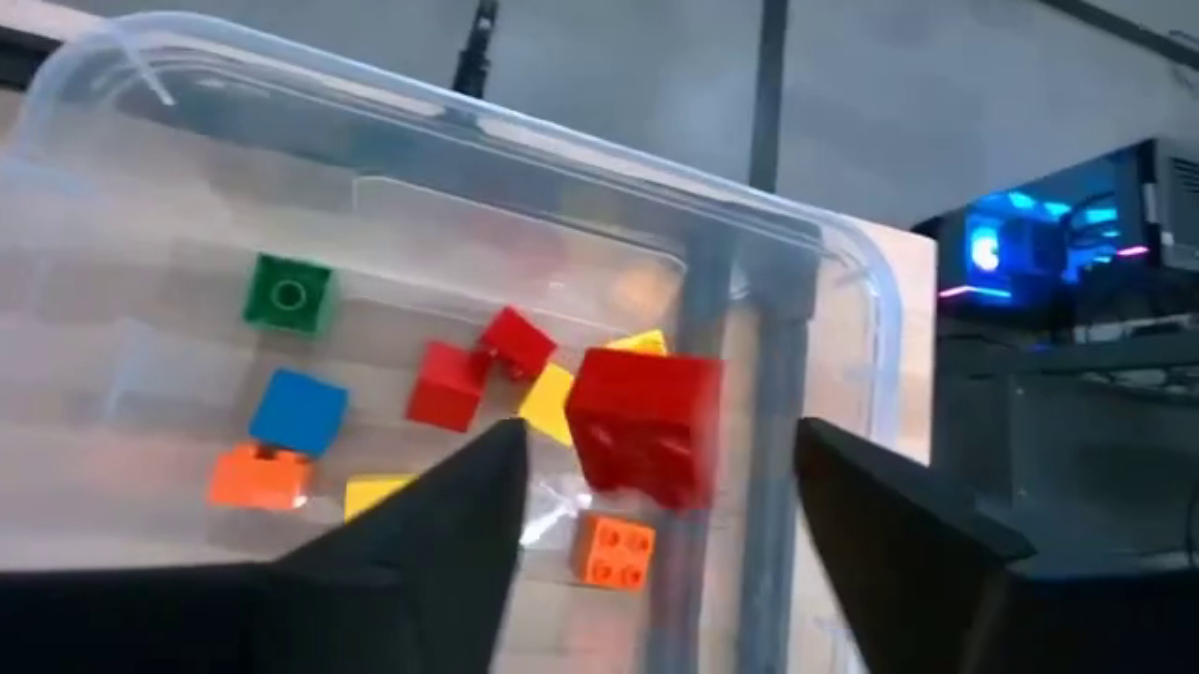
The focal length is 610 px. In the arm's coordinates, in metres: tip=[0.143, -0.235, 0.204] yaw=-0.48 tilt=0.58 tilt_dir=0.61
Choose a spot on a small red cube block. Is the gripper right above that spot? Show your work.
Small red cube block: pixel (452, 380)
Going straight down, the gripper lands at: (509, 432)
Error right in the picture ≈ -0.031 m
Error up in the picture ≈ 0.025 m
Picture right, in the arm's axes = (cos(yaw), sin(yaw)) = (cos(-0.48), sin(-0.48)) = (0.887, -0.462)
Picture up, in the arm's axes = (-sin(yaw), cos(yaw)) = (0.462, 0.887)
Move = error right × picture right + error up × picture up = -0.031 × (0.887, -0.462) + 0.025 × (0.462, 0.887) = (-0.016, 0.036) m
New position = tip + move = (0.143, -0.235) + (-0.016, 0.036) = (0.127, -0.199) m
Distance to move = √((-0.016)² + 0.036²) = 0.039 m
Lined up (within 0.02 m)? 0.039 ≥ 0.02, so no
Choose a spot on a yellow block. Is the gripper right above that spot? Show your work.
Yellow block: pixel (544, 409)
Going straight down, the gripper lands at: (509, 432)
Error right in the picture ≈ 0.013 m
Error up in the picture ≈ 0.012 m
Picture right, in the arm's axes = (cos(yaw), sin(yaw)) = (cos(-0.48), sin(-0.48)) = (0.887, -0.462)
Picture up, in the arm's axes = (-sin(yaw), cos(yaw)) = (0.462, 0.887)
Move = error right × picture right + error up × picture up = 0.013 × (0.887, -0.462) + 0.012 × (0.462, 0.887) = (0.017, 0.005) m
New position = tip + move = (0.143, -0.235) + (0.017, 0.005) = (0.160, -0.230) m
Distance to move = √(0.017² + 0.005²) = 0.018 m
Lined up (within 0.02 m)? 0.018 < 0.02, so yes
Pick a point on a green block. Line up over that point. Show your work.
Green block: pixel (293, 289)
Going straight down, the gripper lands at: (509, 432)
Error right in the picture ≈ -0.102 m
Error up in the picture ≈ 0.064 m
Picture right, in the arm's axes = (cos(yaw), sin(yaw)) = (cos(-0.48), sin(-0.48)) = (0.887, -0.462)
Picture up, in the arm's axes = (-sin(yaw), cos(yaw)) = (0.462, 0.887)
Move = error right × picture right + error up × picture up = -0.102 × (0.887, -0.462) + 0.064 × (0.462, 0.887) = (-0.061, 0.104) m
New position = tip + move = (0.143, -0.235) + (-0.061, 0.104) = (0.082, -0.131) m
Distance to move = √((-0.061)² + 0.104²) = 0.121 m
Lined up already (within 0.02 m)? 0.121 ≥ 0.02, so no
